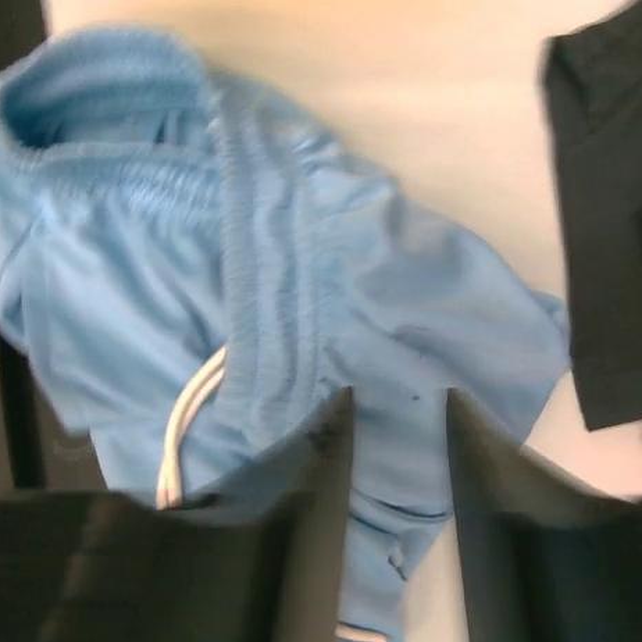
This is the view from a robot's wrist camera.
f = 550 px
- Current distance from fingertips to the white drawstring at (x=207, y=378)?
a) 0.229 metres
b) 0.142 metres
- b
